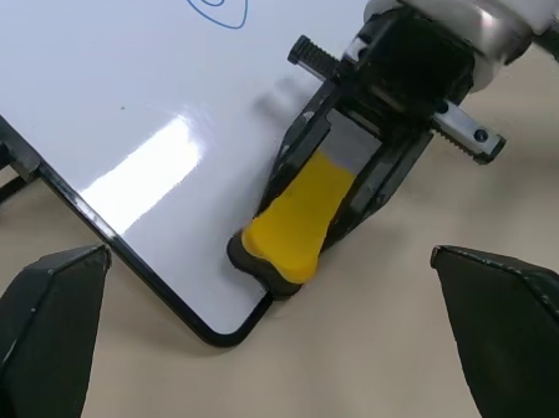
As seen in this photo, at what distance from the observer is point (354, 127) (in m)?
0.216

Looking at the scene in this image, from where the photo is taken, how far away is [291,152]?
0.211 m

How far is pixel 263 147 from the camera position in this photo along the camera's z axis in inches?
9.66

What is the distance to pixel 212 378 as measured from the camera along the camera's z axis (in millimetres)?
200

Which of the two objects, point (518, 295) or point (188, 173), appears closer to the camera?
point (518, 295)

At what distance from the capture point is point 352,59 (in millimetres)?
203

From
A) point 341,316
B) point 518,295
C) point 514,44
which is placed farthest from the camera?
point 341,316

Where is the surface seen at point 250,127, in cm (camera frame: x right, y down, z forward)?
(-1.5, -4.1, 24.6)

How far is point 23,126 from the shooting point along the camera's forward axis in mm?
180

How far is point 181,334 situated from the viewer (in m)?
0.214

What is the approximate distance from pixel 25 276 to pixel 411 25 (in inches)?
6.27

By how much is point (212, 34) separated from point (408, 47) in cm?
11.1

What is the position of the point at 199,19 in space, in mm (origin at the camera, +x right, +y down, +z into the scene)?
(-41, -98, 251)

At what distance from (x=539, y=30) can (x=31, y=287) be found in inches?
6.60

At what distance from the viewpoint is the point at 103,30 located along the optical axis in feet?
0.704

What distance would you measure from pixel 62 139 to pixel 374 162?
0.128 metres

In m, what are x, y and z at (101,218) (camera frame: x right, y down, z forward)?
(-0.069, 0.004, 0.185)

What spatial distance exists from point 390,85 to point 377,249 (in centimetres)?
9.2

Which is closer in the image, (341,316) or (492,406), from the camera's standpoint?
(492,406)

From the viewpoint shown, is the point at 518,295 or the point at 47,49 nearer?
the point at 518,295

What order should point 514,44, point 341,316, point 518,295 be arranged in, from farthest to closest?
point 341,316 > point 514,44 > point 518,295

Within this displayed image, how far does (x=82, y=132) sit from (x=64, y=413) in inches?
5.70

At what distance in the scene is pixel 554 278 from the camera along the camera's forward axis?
0.079 metres
